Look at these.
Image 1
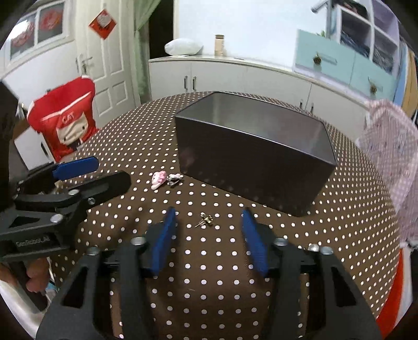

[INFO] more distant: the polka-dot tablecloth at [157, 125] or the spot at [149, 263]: polka-dot tablecloth at [157, 125]
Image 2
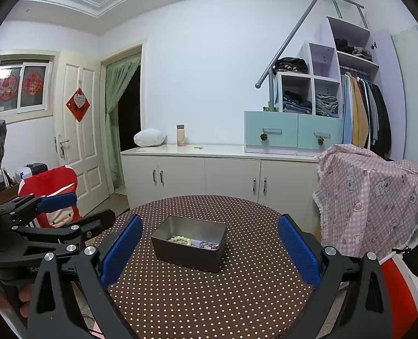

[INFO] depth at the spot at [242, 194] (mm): 1126
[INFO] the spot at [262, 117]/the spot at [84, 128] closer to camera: spot at [262, 117]
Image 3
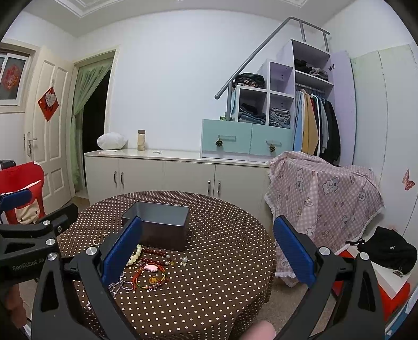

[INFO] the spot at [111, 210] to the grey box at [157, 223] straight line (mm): 251
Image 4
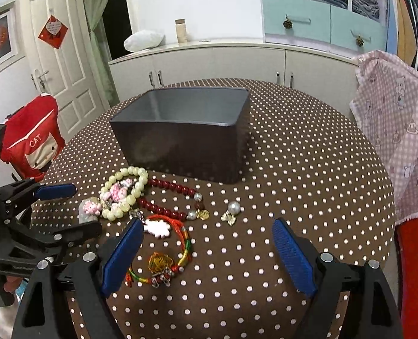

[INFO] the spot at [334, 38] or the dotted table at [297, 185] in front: dotted table at [297, 185]
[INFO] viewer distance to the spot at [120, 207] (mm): 159
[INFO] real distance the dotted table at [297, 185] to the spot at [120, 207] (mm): 176
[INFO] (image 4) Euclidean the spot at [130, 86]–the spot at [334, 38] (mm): 1295
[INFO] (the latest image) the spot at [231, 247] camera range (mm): 136
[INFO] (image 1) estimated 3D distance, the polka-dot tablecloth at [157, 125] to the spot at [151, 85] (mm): 1105
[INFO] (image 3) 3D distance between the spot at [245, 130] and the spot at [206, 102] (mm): 545
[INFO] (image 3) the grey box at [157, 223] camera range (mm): 300
